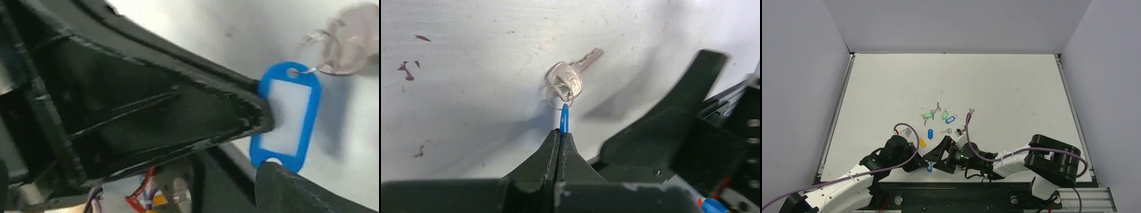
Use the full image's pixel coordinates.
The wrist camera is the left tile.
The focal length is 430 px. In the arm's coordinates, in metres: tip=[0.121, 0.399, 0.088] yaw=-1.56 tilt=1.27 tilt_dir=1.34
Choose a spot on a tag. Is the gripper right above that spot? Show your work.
Tag: pixel (289, 117)
Spot straight below the gripper: (299, 132)
Gap right in the picture ~ -0.003 m
Gap up in the picture ~ 0.006 m
Picture right, in the arm's axes = (cos(yaw), sin(yaw)) = (cos(-1.56), sin(-1.56)) = (0.011, -1.000)
Picture up, in the arm's axes = (-sin(yaw), cos(yaw)) = (1.000, 0.011)
Move = gap right * picture right + gap up * picture up = -0.003 * (0.011, -1.000) + 0.006 * (1.000, 0.011) = (0.006, 0.003) m
New position = tip + move = (0.121, 0.399) + (0.006, 0.003) = (0.127, 0.402) m
Length of the move = sqrt(0.006**2 + 0.003**2) = 0.007 m
Lined up (within 0.02 m)? 0.007 < 0.02, so yes
